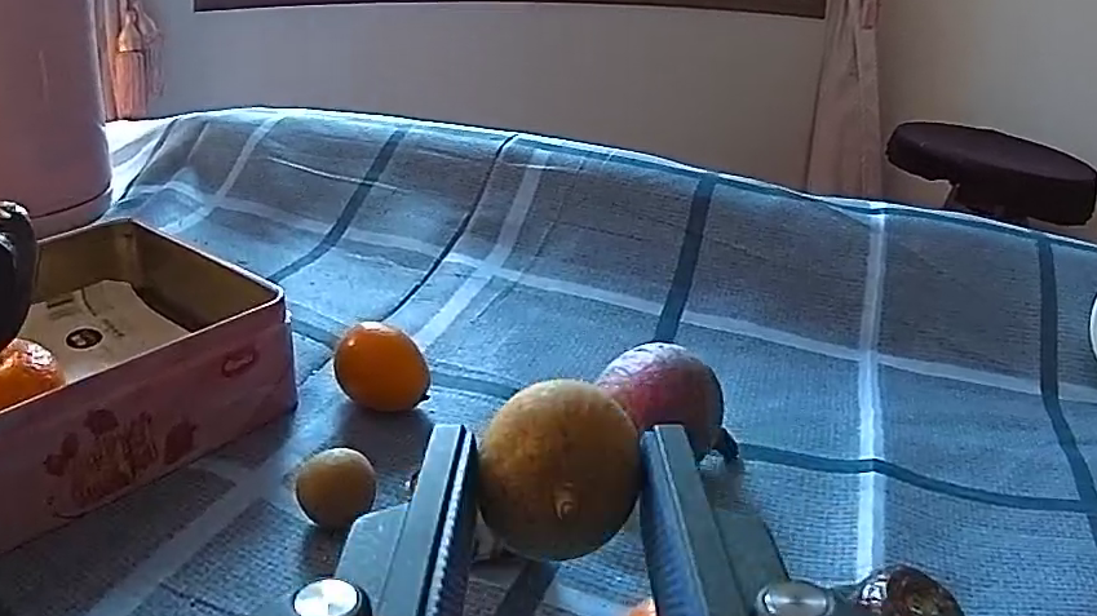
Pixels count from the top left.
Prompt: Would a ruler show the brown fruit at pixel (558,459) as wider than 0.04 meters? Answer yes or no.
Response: No

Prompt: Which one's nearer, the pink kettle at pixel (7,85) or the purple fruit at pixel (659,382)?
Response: The purple fruit

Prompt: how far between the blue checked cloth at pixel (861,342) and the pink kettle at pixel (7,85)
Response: 0.558 meters

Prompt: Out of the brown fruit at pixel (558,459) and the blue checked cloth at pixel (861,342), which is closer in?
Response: The brown fruit

